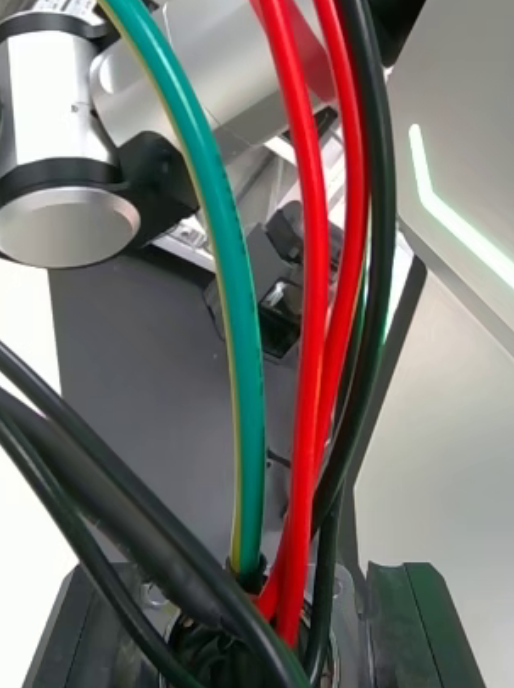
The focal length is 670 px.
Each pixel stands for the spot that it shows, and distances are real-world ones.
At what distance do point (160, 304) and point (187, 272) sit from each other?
1.538ft

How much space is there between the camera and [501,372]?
147 millimetres

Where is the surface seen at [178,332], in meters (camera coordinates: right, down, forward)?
(-0.311, -0.053, 2.687)

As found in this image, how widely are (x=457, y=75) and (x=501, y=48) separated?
14 millimetres

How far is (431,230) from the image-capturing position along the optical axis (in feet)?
0.519

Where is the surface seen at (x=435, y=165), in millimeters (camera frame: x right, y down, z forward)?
(43, -44, 158)

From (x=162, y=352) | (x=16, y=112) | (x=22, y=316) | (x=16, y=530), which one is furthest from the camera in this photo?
(x=162, y=352)

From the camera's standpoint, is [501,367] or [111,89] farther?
[111,89]

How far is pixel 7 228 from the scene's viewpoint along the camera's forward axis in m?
0.344

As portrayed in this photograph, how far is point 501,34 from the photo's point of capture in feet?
0.459

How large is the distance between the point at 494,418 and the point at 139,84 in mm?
276

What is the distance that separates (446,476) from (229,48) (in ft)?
0.827

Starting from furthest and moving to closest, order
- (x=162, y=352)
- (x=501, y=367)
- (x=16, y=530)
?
(x=162, y=352) → (x=16, y=530) → (x=501, y=367)

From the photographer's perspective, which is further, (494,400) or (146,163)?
(146,163)

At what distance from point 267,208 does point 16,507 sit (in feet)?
8.954

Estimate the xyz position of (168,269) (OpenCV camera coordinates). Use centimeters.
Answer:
(-41.0, -35.4, 309.8)

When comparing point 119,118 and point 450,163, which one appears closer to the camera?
point 450,163

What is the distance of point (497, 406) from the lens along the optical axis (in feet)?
0.485

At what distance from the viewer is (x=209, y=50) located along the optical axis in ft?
1.092

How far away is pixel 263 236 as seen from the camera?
2884 millimetres

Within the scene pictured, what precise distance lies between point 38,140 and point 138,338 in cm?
212.9

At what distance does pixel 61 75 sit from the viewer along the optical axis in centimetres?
35.1

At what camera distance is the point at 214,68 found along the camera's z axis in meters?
0.337
